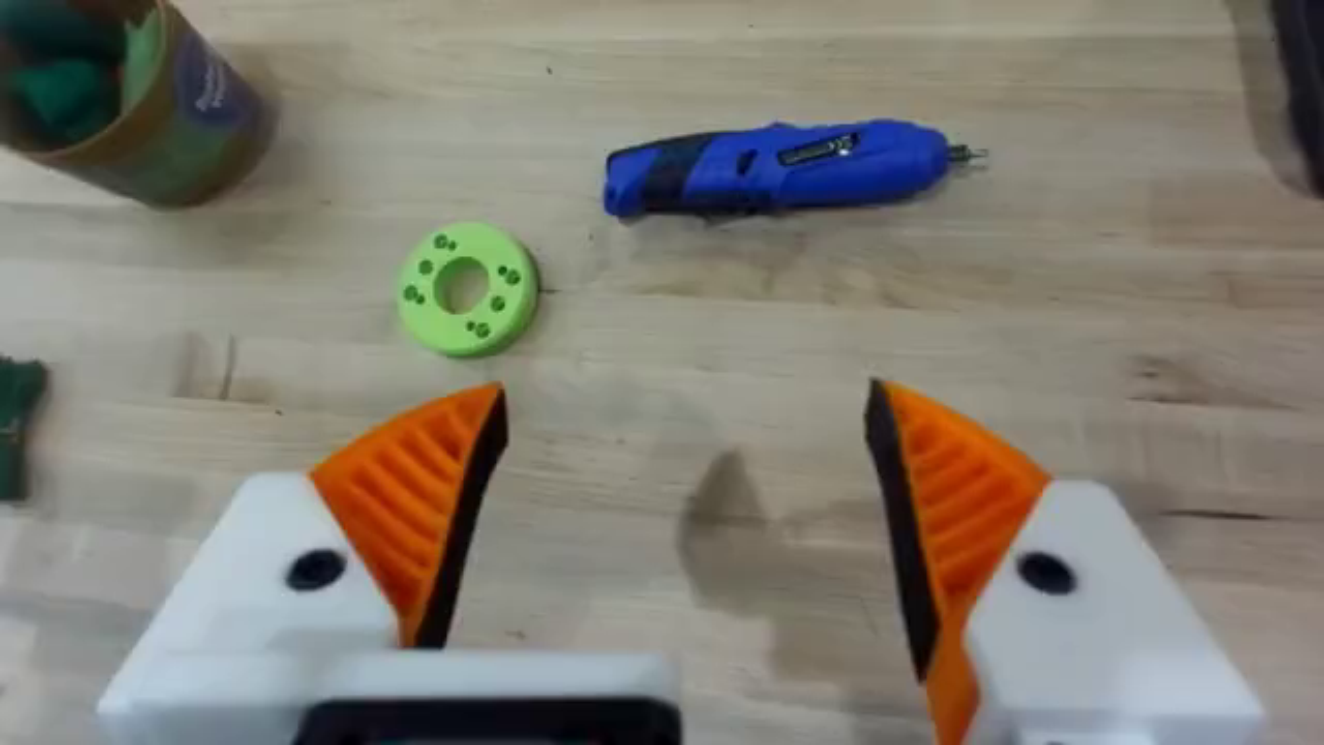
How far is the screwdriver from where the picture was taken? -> about 44.1 cm
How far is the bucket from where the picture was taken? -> about 48.4 cm
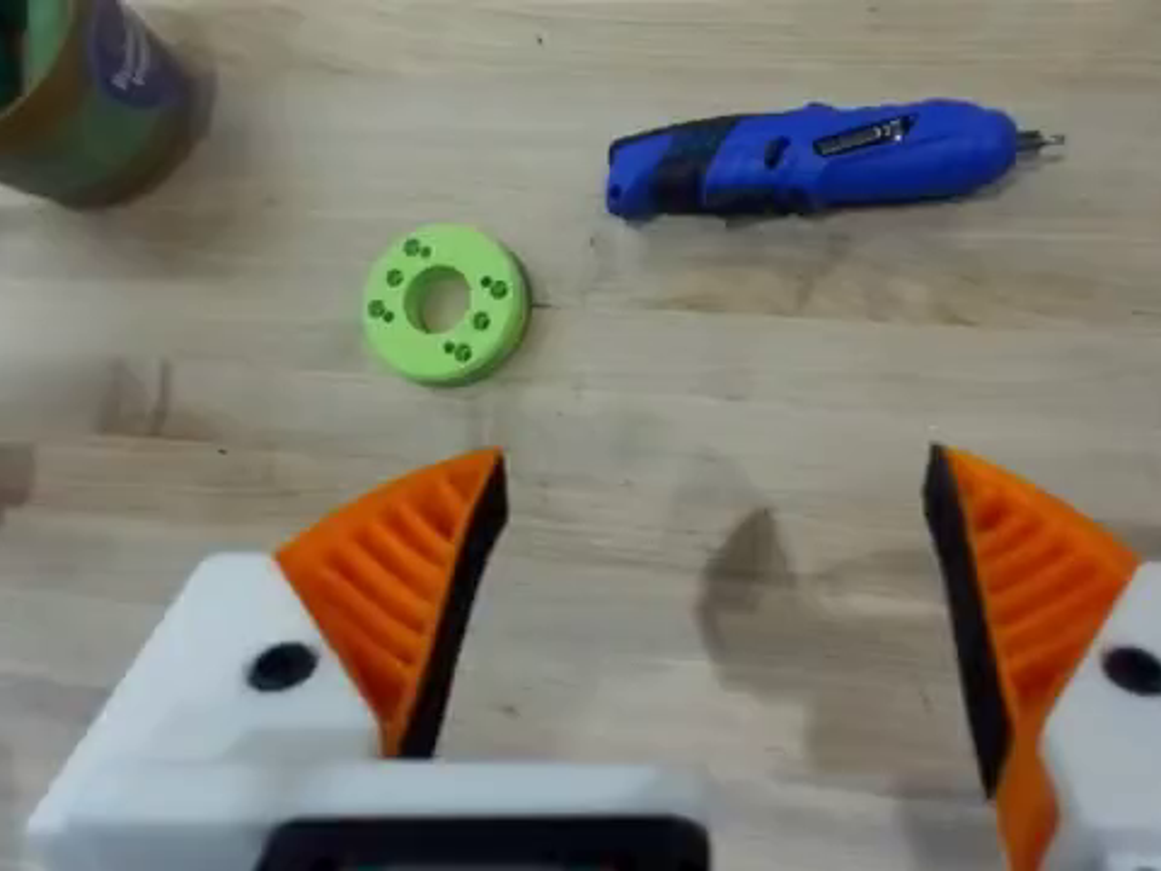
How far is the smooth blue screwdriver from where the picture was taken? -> about 43.2 cm
